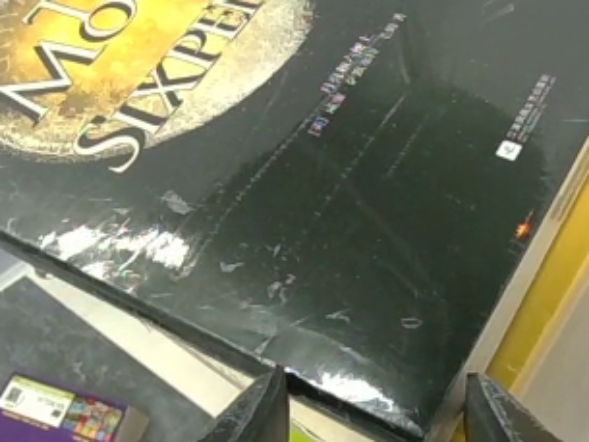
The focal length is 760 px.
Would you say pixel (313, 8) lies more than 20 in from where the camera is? No
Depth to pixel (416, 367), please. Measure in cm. 13.8
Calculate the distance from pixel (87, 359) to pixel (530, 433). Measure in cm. 60.6
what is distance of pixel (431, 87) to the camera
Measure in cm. 17.5
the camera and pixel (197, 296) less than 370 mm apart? Yes
